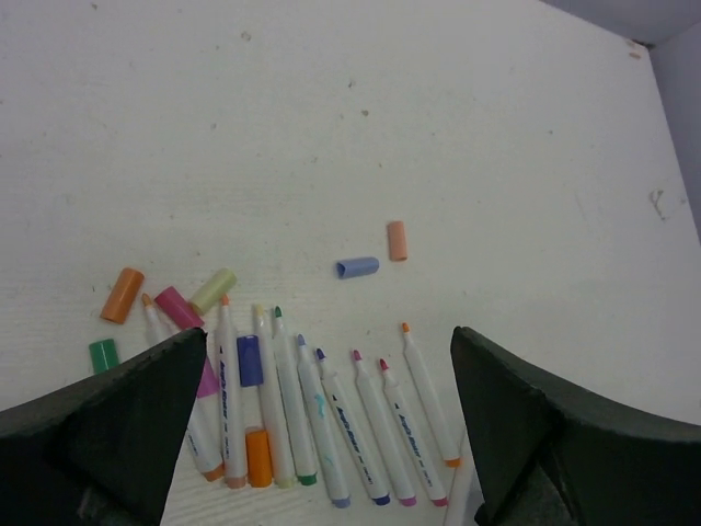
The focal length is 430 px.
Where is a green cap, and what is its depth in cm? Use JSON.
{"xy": [103, 351], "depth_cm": 22.6}
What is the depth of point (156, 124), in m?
0.27
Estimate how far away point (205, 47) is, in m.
0.30
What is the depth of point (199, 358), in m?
0.14
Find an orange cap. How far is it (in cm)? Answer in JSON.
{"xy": [115, 311], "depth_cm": 23.1}
